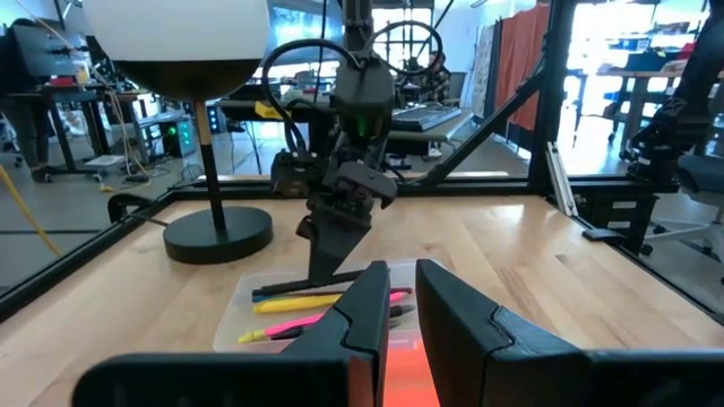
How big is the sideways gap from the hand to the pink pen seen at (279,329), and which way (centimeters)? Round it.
Left: 9 cm.
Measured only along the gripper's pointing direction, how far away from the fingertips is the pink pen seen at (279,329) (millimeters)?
191 mm.
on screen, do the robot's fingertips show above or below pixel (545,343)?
Above.
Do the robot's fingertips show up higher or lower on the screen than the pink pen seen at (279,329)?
Higher.
